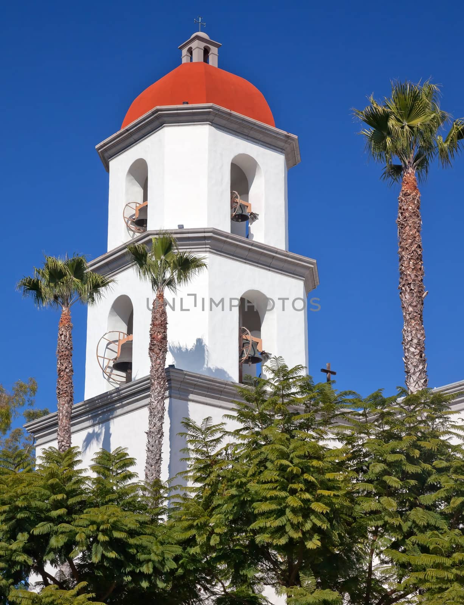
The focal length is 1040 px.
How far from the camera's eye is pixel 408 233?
21.3 m

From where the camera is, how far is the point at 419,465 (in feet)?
62.0

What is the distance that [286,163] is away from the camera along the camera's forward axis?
3130cm

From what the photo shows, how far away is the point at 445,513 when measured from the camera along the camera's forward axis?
18.6 metres

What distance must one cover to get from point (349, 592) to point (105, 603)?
4538 mm

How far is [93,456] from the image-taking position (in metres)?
27.1

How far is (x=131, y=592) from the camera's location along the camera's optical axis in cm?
2077

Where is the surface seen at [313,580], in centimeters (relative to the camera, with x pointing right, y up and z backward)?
(144, -492, -1839)

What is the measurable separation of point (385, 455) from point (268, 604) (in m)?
5.44

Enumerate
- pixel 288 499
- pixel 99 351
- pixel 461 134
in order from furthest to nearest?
pixel 99 351 > pixel 461 134 > pixel 288 499

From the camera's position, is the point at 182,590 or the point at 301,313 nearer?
the point at 182,590

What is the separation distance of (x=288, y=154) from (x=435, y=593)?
1689cm

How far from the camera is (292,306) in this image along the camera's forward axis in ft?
96.0

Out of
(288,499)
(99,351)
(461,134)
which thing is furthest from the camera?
(99,351)

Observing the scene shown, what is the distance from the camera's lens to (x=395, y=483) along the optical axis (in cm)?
1836

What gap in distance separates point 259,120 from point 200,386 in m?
8.85

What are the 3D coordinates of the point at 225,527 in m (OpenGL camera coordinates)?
(-0.13, -4.15, -19.17)

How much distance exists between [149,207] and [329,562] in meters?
13.0

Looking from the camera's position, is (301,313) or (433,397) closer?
(433,397)

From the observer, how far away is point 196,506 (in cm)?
1998

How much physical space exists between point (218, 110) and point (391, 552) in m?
15.1

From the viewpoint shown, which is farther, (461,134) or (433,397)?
(461,134)

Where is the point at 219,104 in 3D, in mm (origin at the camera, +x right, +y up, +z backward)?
(-349, 5706, -29938)
